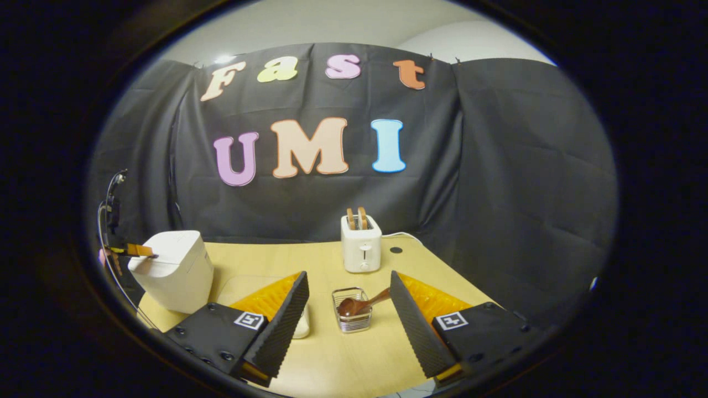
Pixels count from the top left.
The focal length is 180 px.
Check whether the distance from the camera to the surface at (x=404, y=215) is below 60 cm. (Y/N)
N
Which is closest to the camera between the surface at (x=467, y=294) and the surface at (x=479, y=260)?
surface at (x=467, y=294)
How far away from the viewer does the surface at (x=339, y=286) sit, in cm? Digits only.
49.8
